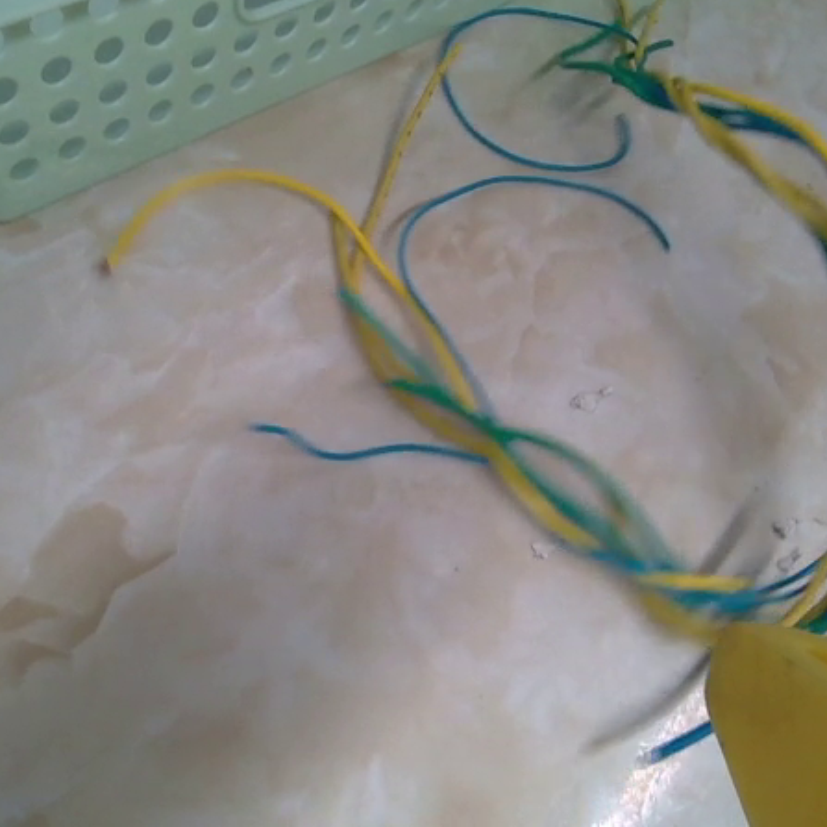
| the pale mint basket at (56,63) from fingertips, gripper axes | 7.1 cm left, 6.6 cm up, 12.1 cm forward |
